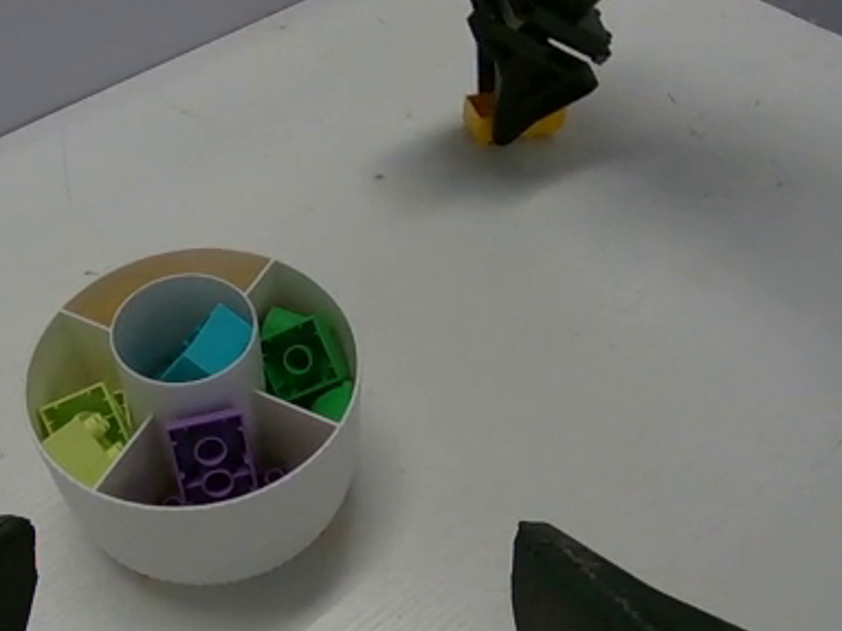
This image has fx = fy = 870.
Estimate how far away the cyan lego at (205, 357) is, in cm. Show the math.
Physical span ~ 3.6 cm
Opposite edges: (185, 381), (241, 316)
Span in the image = sqrt((241 - 185)**2 + (381 - 316)**2) = 86 px
Depth = focal length * physical span / span in the image = 870 * 3.6 / 86 = 36.4 cm
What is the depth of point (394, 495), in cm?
44.9
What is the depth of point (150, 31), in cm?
66.1
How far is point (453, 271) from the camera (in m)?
0.539
